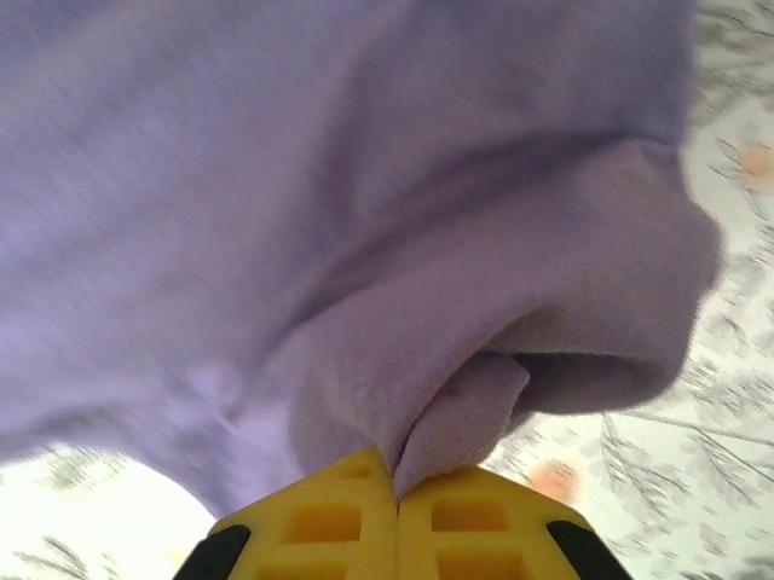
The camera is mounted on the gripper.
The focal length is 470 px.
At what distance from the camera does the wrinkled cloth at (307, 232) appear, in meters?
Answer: Somewhere near 0.144 metres.
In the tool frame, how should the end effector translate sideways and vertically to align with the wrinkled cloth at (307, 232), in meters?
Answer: Shift 0.026 metres to the left and 0.027 metres up.
